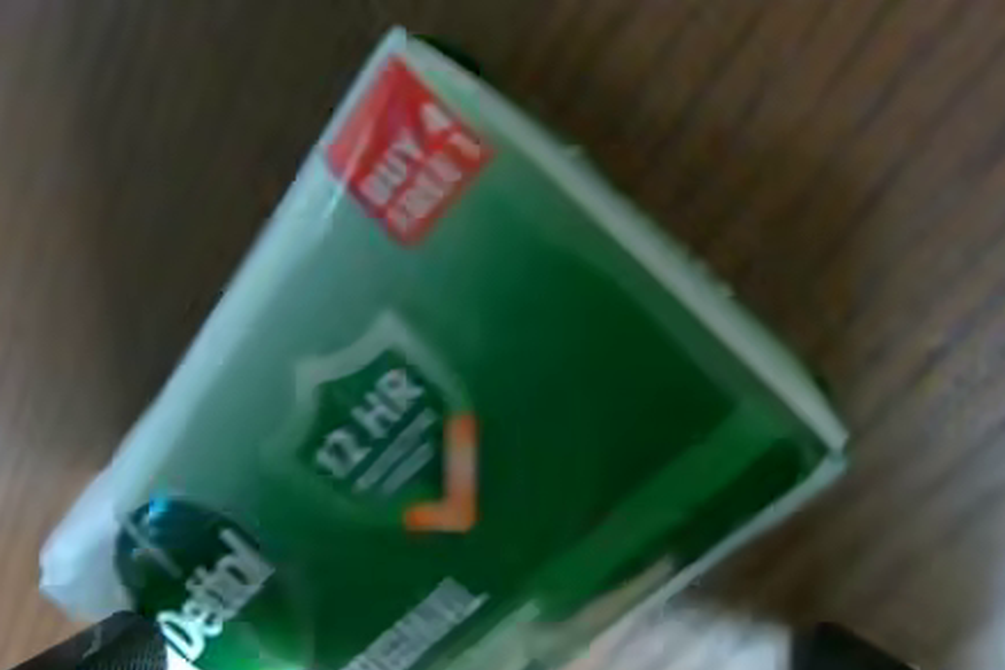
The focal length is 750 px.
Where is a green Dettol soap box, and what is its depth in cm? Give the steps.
Pixel: (482, 421)
Edges: (226, 296), (593, 636)
Size in the image = sqrt((593 - 226)**2 + (636 - 296)**2) = 500 px
Physical size ~ 5.4 cm
Depth = focal length * physical size / size in the image = 750 * 5.4 / 500 = 8.1 cm
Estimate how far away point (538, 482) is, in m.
0.075
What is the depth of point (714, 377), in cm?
6.8
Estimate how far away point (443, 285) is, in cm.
7.1
